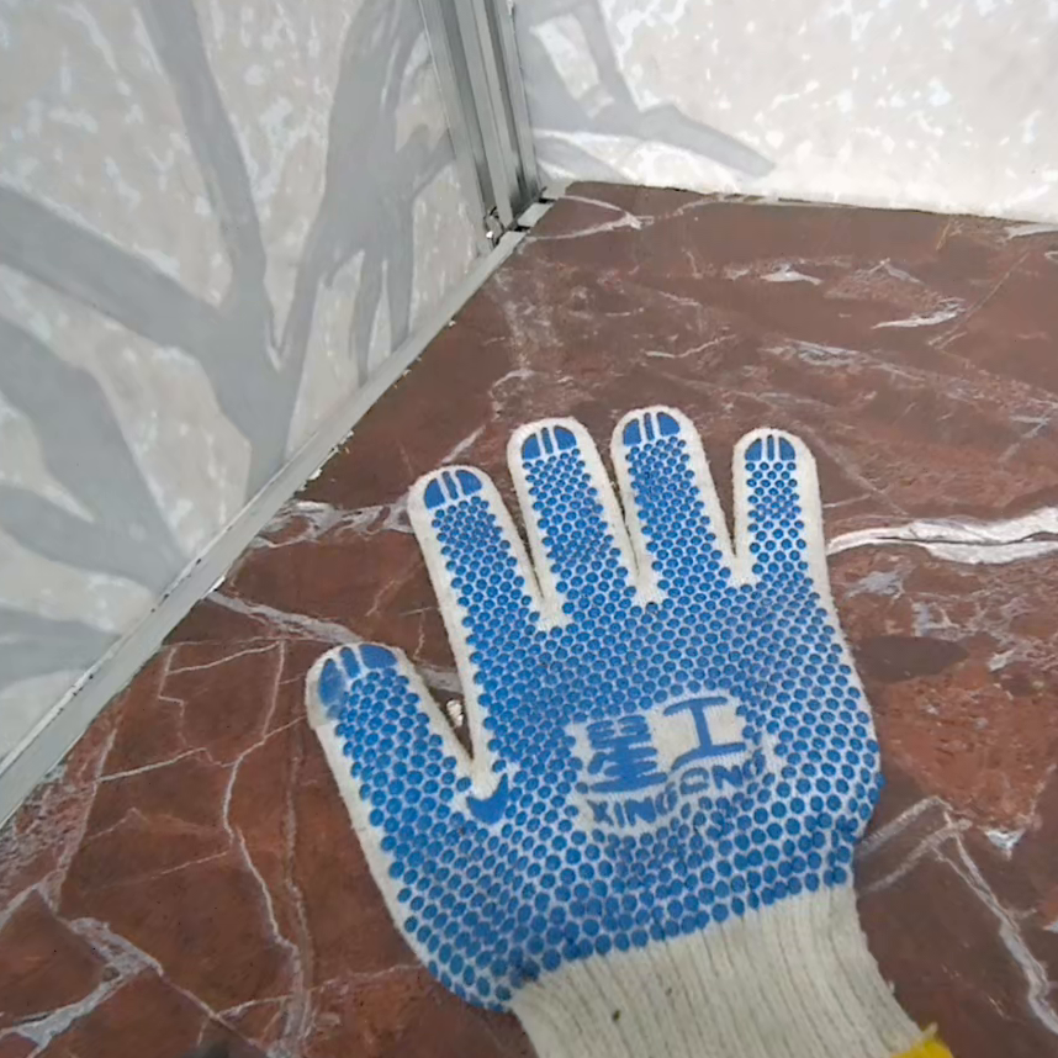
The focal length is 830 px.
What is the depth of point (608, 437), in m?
0.29
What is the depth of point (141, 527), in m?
0.32
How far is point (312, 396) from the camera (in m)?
0.39
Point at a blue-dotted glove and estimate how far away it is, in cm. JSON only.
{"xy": [608, 865], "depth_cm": 18.2}
